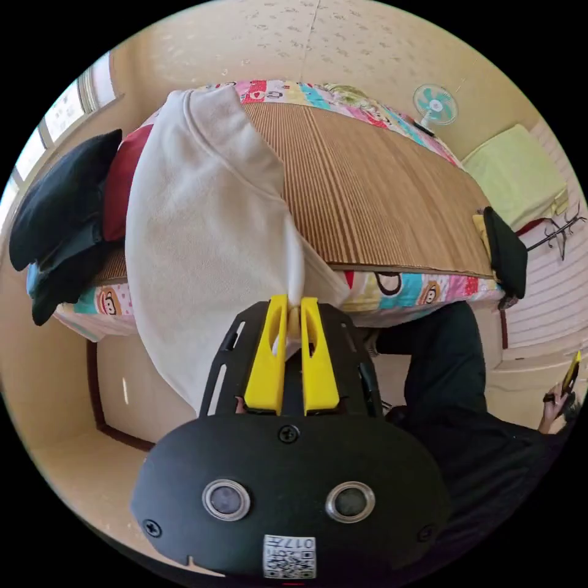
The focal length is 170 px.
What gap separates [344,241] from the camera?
0.989 feet

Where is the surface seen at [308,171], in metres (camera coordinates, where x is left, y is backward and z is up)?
(-0.029, -0.346, 0.305)

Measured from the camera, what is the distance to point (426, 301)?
0.345m

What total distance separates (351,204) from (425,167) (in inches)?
24.76

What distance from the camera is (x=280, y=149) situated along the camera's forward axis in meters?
0.358

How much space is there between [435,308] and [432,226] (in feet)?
0.774

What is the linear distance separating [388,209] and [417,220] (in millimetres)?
103

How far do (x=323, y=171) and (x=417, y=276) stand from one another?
0.334m

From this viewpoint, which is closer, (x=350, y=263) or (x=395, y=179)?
(x=350, y=263)

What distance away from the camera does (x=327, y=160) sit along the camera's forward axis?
1.220 feet

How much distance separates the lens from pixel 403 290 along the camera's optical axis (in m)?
0.316

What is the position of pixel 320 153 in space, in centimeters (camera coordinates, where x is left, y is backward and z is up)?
(-6.8, -37.8, 41.1)

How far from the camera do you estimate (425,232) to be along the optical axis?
1.196ft

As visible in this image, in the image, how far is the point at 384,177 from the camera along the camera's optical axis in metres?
0.398

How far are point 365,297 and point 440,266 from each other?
257 millimetres

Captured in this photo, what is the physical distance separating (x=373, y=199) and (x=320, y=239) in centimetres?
21.2

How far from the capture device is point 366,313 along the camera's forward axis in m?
0.339

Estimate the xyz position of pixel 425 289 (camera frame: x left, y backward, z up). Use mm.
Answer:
(-298, -333, 24)

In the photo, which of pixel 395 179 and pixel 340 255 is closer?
pixel 340 255

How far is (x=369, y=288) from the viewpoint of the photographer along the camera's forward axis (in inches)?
11.80
